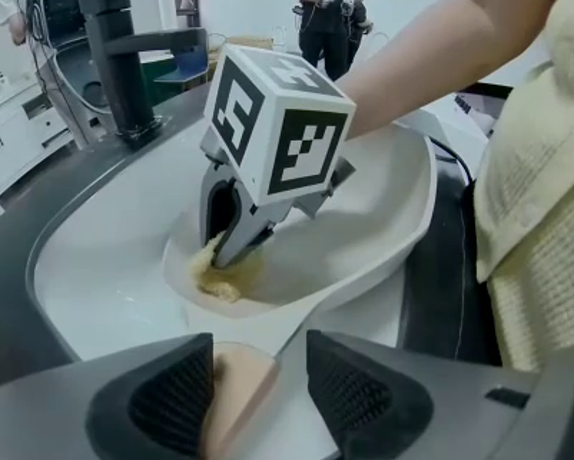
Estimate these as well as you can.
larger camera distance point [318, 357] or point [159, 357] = Point [318, 357]
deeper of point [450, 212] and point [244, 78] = Point [450, 212]
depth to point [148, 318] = 151 mm
